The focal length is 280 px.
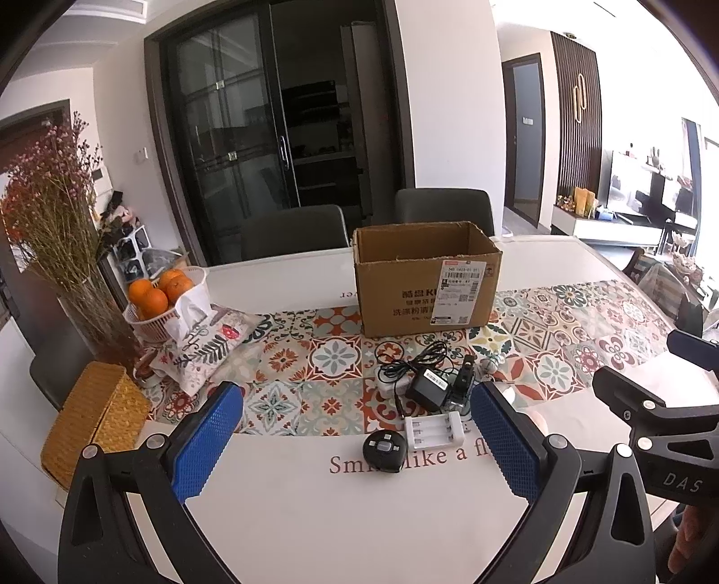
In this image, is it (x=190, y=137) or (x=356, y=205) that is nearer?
(x=190, y=137)

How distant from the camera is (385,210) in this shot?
181.0 centimetres

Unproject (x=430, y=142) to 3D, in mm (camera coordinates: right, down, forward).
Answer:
(424, -933, 1340)

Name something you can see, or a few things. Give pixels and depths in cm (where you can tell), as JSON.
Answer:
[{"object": "white table", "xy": [315, 517], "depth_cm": 25.7}, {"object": "open cardboard box", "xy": [427, 279], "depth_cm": 41.0}, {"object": "woven yellow box", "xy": [95, 422]}, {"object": "fabric tissue pouch", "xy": [202, 346], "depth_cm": 44.2}, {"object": "round black remote", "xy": [384, 449], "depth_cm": 29.9}, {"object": "white battery charger", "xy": [432, 430], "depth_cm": 33.2}]

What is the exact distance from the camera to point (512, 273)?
62.3 centimetres

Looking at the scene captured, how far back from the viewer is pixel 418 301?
0.435 metres

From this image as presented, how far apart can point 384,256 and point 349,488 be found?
1.377 feet

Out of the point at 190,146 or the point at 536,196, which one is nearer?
the point at 190,146

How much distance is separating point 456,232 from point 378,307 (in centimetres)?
23.3

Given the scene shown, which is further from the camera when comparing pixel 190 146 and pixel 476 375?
pixel 190 146

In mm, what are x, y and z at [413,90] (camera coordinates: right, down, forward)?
(314, -1185, 1156)

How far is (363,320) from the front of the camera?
1.520ft

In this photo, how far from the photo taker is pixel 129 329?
1.505ft

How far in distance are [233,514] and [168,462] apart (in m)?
0.316

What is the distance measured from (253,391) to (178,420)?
15.5cm

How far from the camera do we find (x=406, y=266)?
39.6cm

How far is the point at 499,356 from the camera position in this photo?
0.404 meters

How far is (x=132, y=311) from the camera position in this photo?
56.3 cm
